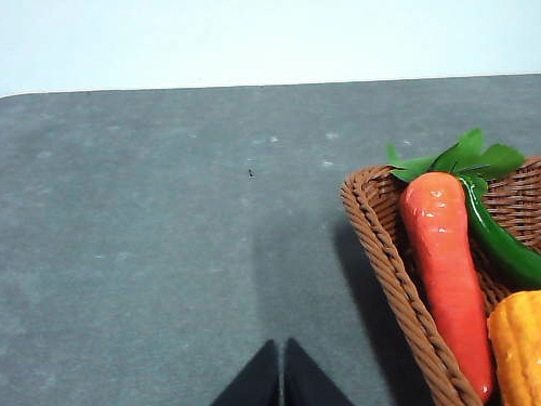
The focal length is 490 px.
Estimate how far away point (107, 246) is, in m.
0.37
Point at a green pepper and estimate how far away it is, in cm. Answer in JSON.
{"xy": [529, 271], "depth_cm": 29.0}
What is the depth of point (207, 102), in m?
0.67
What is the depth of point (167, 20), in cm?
65.5
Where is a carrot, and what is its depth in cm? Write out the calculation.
Location: (433, 200)
Edge pixels: (426, 292), (478, 283)
Size in the image = √((478 − 426)² + (292 − 283)²) = 53 px
Real size ≈ 2.9 cm
Depth = focal length × real size / size in the image = 490 × 2.9 / 53 = 26.8 cm
